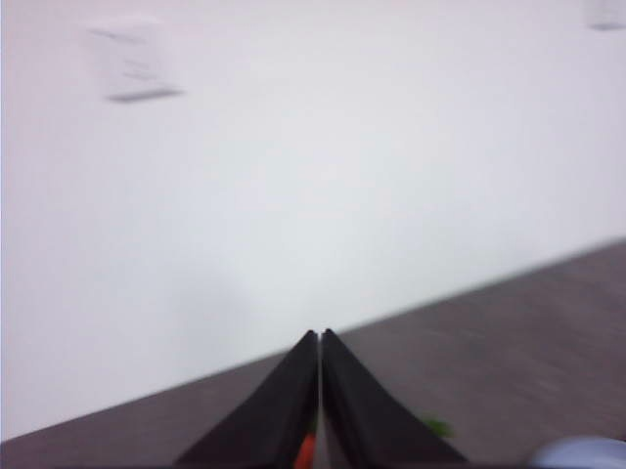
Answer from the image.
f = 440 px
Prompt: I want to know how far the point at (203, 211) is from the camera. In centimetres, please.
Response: Approximately 72.5 centimetres.

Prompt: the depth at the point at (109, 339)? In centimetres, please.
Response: Approximately 71.9 centimetres.

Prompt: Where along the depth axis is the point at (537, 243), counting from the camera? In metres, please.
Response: Approximately 1.004 metres.

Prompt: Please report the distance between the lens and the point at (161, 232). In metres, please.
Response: Approximately 0.710 metres.

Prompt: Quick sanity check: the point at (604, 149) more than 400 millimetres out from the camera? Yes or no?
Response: Yes.

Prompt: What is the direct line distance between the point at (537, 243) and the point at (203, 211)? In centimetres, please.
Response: Approximately 73.6 centimetres.

